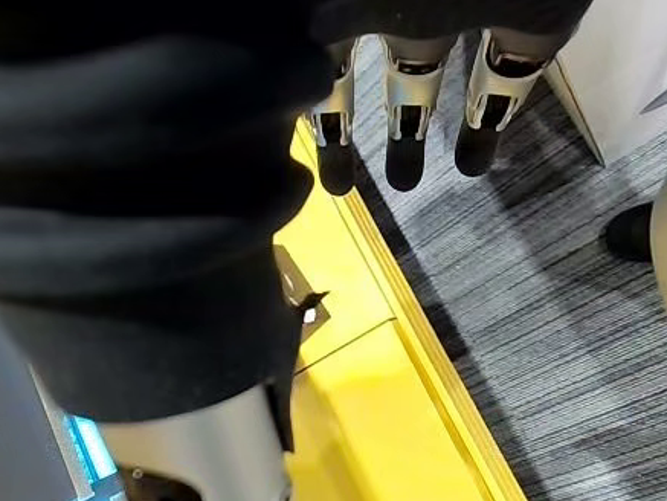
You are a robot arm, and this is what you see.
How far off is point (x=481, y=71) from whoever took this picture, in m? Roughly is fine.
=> I'd say 0.13 m.
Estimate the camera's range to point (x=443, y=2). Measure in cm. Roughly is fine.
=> Close to 7 cm.
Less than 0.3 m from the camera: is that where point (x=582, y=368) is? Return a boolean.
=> false
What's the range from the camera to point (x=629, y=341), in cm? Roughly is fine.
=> 53 cm from the camera.
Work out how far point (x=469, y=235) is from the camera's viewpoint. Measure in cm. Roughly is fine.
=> 64 cm from the camera.
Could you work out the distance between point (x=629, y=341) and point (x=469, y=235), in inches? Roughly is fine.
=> They're about 9 in apart.
